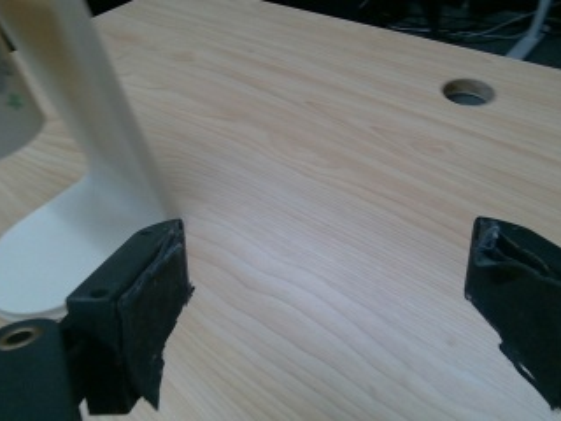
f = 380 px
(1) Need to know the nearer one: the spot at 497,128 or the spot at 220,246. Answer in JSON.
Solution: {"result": "spot at 220,246"}
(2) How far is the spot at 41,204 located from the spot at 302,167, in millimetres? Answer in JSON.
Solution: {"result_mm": 213}
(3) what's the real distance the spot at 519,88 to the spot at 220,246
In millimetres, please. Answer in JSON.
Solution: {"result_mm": 317}
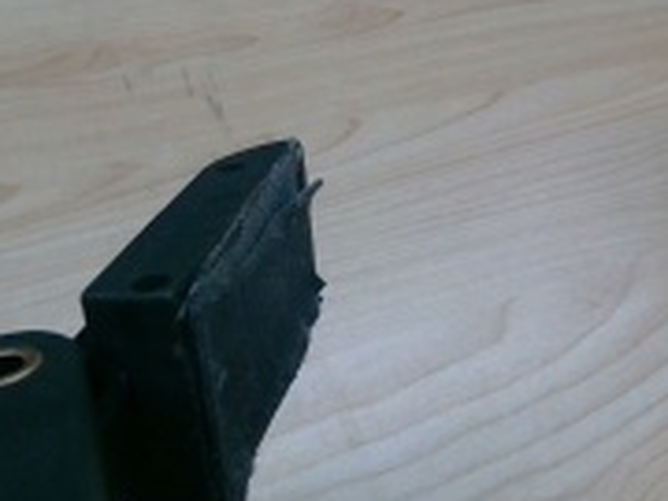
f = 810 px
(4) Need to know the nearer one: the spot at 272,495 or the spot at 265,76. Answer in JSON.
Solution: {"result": "spot at 272,495"}
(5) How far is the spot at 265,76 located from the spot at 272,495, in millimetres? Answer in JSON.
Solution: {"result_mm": 172}
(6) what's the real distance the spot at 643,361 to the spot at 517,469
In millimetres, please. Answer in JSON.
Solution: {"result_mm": 60}
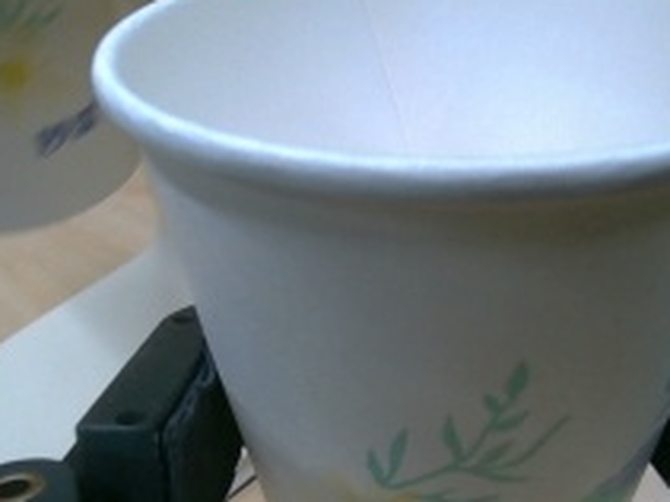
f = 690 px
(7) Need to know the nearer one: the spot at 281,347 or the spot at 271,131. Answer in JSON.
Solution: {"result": "spot at 281,347"}
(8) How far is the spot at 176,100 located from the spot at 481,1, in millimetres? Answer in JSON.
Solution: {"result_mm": 41}
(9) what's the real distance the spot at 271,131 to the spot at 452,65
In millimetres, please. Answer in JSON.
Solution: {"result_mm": 26}
